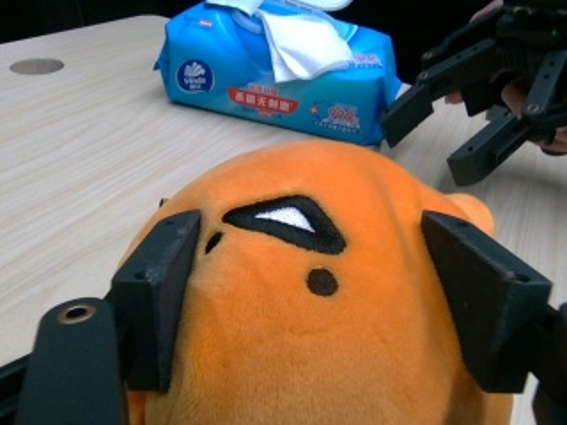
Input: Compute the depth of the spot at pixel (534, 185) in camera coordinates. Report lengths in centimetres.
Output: The camera is 31.4 cm from the spot at pixel (534, 185).
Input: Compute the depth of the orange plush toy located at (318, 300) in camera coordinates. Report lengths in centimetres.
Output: The camera is 7.7 cm from the orange plush toy located at (318, 300).
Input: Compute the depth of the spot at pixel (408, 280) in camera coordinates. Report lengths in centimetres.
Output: The camera is 8.3 cm from the spot at pixel (408, 280).
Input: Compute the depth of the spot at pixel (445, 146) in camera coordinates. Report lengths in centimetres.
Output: The camera is 34.8 cm from the spot at pixel (445, 146).
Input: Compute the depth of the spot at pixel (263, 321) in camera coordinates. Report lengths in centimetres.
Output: The camera is 7.5 cm from the spot at pixel (263, 321).
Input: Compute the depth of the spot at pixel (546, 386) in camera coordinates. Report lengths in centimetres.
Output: The camera is 6.4 cm from the spot at pixel (546, 386).
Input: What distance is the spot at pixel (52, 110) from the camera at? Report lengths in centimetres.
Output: About 32.1 cm from the camera.
